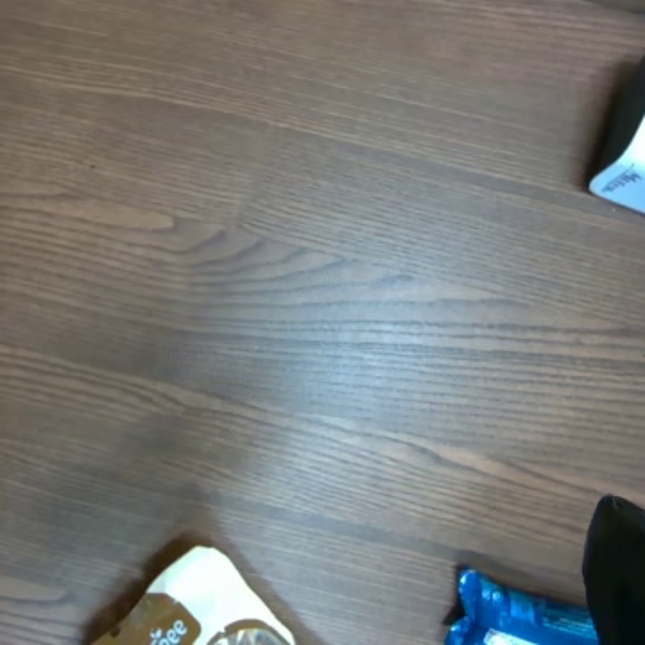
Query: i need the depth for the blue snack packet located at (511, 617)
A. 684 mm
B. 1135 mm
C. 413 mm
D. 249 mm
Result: C
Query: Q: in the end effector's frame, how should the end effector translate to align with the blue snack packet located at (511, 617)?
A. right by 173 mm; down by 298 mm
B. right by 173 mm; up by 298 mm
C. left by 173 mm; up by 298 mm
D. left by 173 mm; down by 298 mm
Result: A
